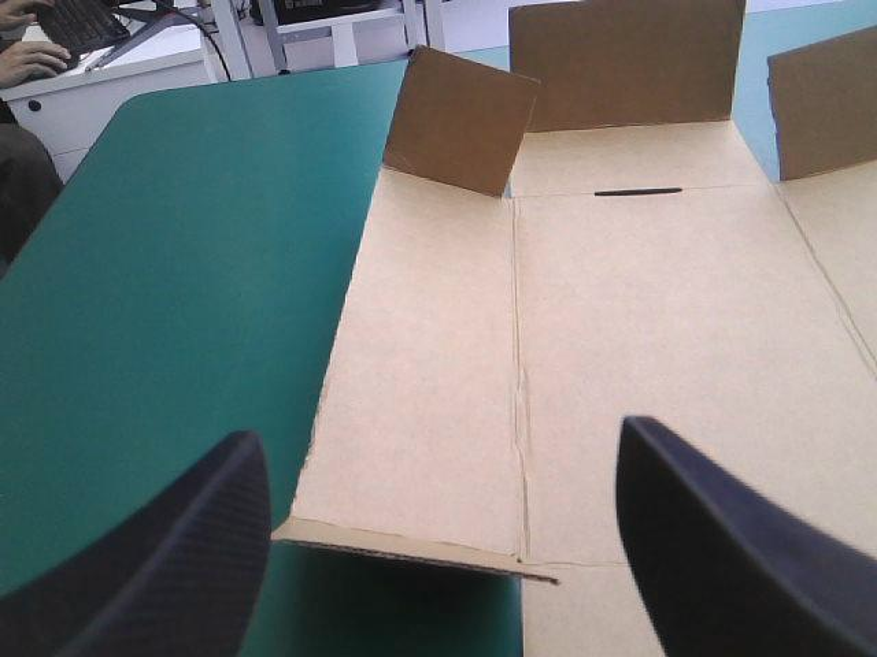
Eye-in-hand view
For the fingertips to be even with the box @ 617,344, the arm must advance 23.6 cm.
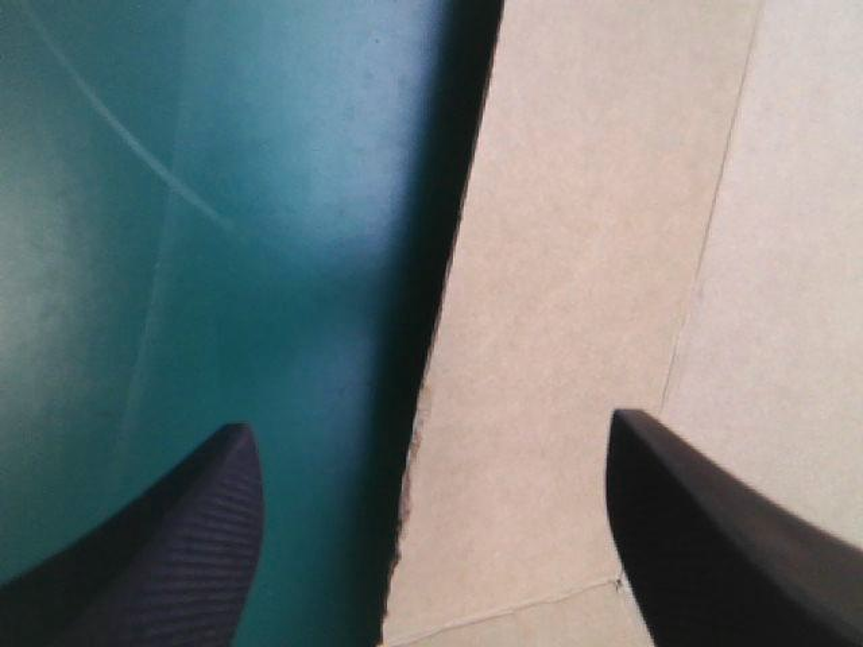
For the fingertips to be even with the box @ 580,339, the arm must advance 8.8 cm.
